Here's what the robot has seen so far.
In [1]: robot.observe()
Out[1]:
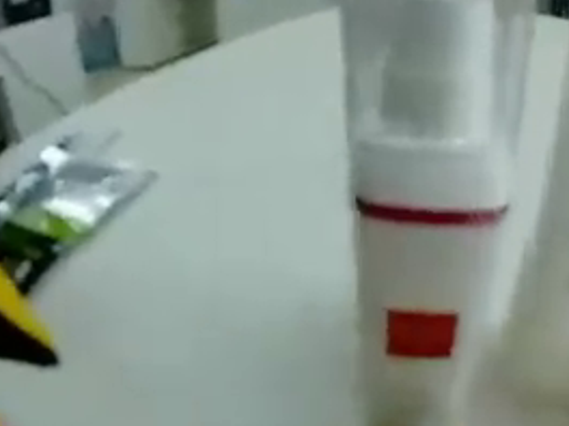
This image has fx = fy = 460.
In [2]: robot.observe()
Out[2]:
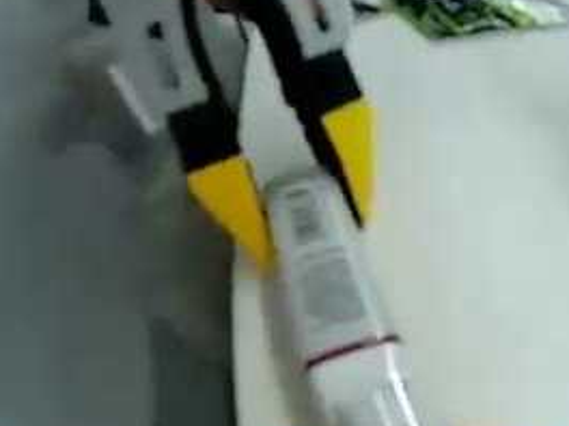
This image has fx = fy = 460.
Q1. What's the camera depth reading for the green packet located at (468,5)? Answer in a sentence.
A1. The depth at the green packet located at (468,5) is 326 mm.

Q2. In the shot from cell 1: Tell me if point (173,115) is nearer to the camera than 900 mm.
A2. yes

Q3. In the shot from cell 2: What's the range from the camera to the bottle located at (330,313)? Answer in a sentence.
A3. From where the picture was taken, the bottle located at (330,313) is about 121 mm away.

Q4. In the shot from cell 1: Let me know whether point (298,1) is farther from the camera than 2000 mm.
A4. yes

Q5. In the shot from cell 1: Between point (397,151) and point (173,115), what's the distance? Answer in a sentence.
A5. The real-world distance between point (397,151) and point (173,115) is approximately 321 mm.

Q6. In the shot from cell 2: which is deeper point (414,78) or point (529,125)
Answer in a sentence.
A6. Between point (414,78) and point (529,125), the greater distance from the camera belongs to point (414,78).

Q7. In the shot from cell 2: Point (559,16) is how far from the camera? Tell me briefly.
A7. Point (559,16) has a depth from the camera of 294 mm.

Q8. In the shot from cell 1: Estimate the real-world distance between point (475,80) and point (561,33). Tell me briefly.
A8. Point (475,80) and point (561,33) sit about 753 mm from each other.

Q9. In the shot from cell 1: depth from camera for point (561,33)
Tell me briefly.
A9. The distance from the camera to point (561,33) is 617 mm.

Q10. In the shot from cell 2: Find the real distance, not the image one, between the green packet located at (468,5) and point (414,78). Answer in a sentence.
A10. The Euclidean distance from the green packet located at (468,5) to point (414,78) measures 136 mm.

